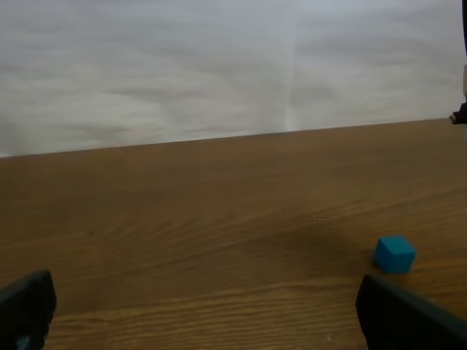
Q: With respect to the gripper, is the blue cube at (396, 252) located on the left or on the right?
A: Right
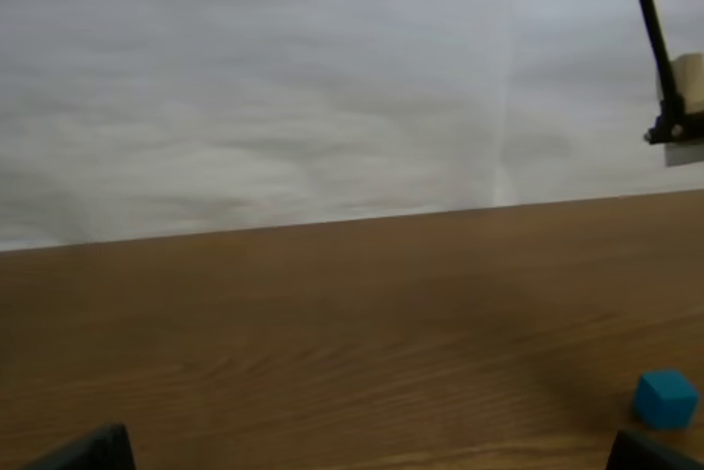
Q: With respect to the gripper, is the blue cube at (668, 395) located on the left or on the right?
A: Right
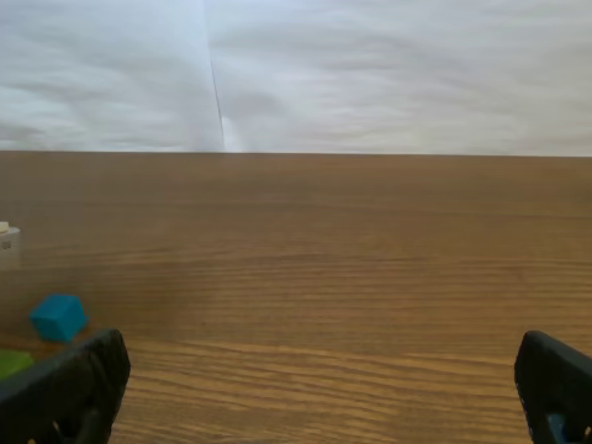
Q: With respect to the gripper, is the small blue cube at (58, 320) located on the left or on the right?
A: Left
